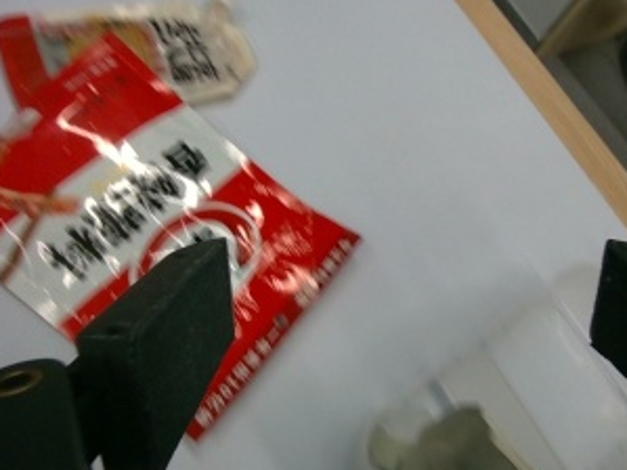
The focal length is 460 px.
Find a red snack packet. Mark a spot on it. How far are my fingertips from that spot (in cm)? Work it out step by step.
Where the fingertips would meet: at (408, 259), depth ≈ 11.2 cm
Red snack packet: at (68, 196), depth ≈ 26.2 cm
Forward = object depth − fingertip depth = 26.2 − 11.2 = 15.0 cm
Right of the fingertips ≈ -18.5 cm
Down from the fingertips ≈ -2.7 cm
Straight-line distance = √(forward² + right² + down²) = √(15.0² + (-18.5)² + (-2.7)²) = 24.0 cm
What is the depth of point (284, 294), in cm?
28.5
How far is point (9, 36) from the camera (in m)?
0.293
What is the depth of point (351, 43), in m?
0.415
